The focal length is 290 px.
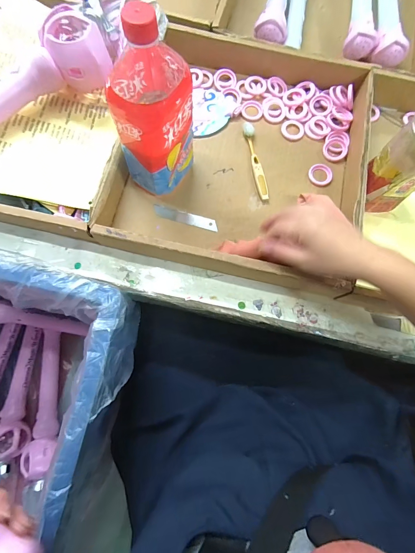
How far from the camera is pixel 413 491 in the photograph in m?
0.202

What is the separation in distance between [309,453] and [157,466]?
0.232 metres

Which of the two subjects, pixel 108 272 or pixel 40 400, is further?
pixel 40 400

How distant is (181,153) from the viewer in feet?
1.280

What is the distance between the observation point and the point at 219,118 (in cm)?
48.0

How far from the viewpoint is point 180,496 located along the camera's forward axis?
27.9cm

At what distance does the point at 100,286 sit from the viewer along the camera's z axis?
1.267 feet

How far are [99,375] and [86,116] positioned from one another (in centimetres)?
37.6

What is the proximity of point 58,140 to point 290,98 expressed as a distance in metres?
0.377

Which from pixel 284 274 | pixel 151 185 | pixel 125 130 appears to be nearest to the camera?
pixel 125 130

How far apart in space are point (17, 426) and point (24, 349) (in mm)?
167

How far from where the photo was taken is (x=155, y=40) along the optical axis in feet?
0.869

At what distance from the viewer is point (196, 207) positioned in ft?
1.445

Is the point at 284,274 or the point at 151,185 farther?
the point at 151,185

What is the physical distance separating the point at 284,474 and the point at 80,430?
0.769 ft

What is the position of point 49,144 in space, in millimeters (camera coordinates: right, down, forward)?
(-227, -189, 418)

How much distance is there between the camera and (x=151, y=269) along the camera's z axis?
41.9 cm

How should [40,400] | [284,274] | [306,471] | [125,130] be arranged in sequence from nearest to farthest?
1. [306,471]
2. [125,130]
3. [284,274]
4. [40,400]

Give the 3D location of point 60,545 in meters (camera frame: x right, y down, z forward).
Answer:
(-0.174, 0.318, 0.344)

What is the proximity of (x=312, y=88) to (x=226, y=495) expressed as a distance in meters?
0.583

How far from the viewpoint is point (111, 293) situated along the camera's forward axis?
383 mm

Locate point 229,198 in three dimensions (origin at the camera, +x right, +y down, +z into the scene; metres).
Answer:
(0.034, -0.120, 0.446)

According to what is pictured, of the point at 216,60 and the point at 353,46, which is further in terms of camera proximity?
the point at 216,60
